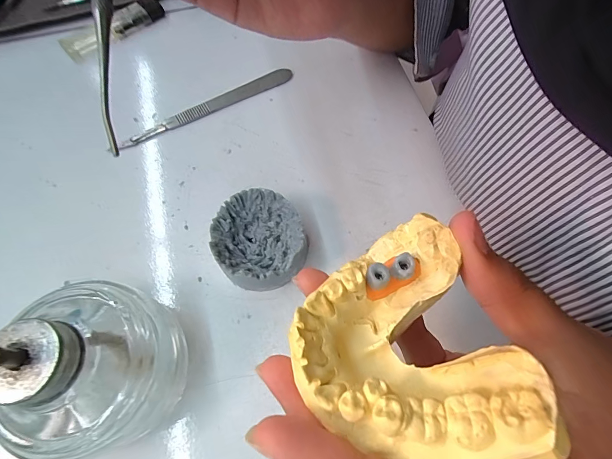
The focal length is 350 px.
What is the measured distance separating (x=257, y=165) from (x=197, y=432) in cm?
15.8

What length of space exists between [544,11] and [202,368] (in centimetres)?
22.3

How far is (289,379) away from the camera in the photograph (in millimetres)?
96

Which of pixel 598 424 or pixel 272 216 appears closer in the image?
pixel 598 424

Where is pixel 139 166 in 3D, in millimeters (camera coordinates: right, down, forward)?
(-112, -42, 236)

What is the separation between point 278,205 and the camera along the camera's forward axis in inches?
7.91

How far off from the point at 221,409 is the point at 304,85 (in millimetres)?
221

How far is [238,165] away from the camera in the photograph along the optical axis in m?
0.237

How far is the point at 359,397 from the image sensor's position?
0.082 meters

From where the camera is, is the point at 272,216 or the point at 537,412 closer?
the point at 537,412

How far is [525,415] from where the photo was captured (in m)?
0.073

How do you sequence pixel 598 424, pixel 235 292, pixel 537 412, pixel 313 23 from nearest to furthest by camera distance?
pixel 537 412 → pixel 598 424 → pixel 313 23 → pixel 235 292

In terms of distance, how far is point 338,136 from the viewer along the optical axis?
0.808 feet

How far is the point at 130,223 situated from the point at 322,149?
132 mm

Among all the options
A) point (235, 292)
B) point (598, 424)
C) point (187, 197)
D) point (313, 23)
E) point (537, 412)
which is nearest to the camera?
point (537, 412)

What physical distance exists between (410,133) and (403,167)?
0.100ft

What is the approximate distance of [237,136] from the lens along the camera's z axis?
24.5cm

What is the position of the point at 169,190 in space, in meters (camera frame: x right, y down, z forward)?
(-0.089, -0.025, 0.228)

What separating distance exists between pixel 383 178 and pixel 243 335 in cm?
13.2

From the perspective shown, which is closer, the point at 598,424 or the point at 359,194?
the point at 598,424

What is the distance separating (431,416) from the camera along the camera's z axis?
0.079m

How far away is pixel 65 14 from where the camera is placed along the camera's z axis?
289 mm

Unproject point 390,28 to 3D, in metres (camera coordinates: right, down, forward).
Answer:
(0.054, -0.129, 0.227)
